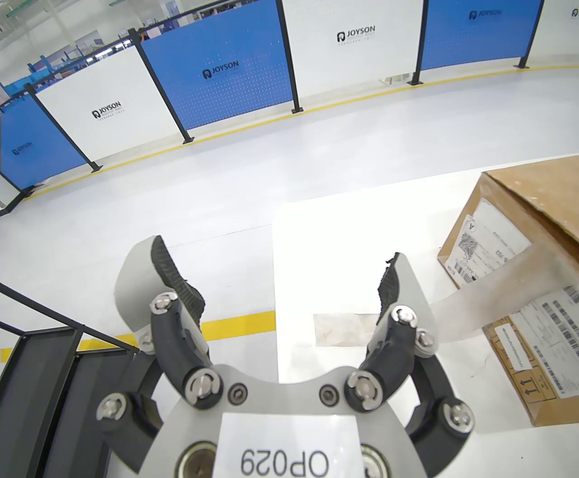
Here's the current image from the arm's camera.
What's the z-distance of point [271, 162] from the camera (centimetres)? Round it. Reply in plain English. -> 193 centimeters.
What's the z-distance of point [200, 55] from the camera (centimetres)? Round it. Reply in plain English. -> 212 centimeters.
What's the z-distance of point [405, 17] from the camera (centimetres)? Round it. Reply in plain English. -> 198 centimeters.
